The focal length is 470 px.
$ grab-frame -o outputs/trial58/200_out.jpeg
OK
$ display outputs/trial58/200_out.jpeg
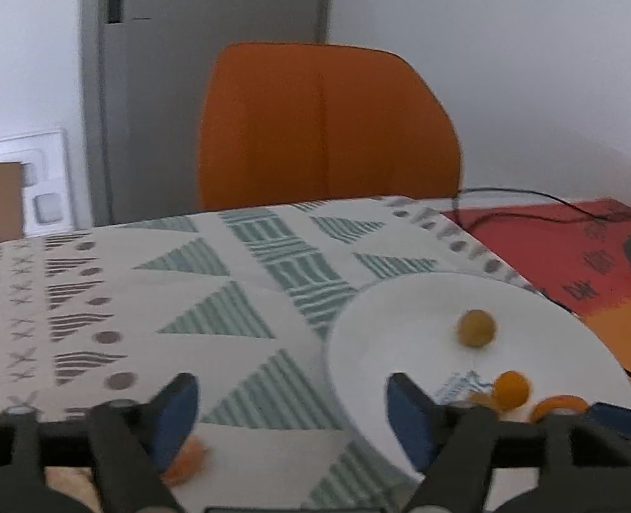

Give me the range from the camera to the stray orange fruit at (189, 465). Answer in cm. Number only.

21.1

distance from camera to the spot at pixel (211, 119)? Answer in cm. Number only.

61.8

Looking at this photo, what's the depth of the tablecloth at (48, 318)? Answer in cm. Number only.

29.8

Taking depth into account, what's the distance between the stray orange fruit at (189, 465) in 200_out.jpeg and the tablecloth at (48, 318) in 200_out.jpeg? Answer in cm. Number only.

16.9

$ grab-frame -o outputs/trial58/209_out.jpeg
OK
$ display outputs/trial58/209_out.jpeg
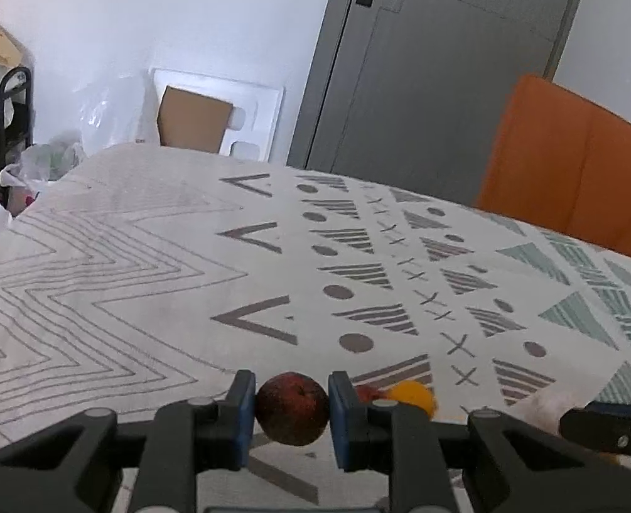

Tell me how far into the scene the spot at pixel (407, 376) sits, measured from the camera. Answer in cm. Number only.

22.9

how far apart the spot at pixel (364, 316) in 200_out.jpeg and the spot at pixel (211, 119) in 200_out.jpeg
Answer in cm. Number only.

43.1

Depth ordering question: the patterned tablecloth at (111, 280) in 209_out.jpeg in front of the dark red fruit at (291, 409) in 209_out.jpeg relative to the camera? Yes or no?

no

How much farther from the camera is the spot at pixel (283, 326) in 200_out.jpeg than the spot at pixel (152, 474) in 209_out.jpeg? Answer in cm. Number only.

25.5

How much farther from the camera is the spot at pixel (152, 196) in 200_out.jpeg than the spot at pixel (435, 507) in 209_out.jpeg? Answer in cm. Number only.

154.7

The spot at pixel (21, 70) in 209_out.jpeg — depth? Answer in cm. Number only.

127.3

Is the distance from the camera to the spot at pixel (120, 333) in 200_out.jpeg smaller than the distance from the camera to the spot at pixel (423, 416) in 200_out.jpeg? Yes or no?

no

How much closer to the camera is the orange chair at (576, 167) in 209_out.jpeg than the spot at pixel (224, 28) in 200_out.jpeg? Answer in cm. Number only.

72.1

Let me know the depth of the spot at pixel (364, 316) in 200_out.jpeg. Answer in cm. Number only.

29.7

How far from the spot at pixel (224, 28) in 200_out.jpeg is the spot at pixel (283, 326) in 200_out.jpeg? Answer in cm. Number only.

141.8

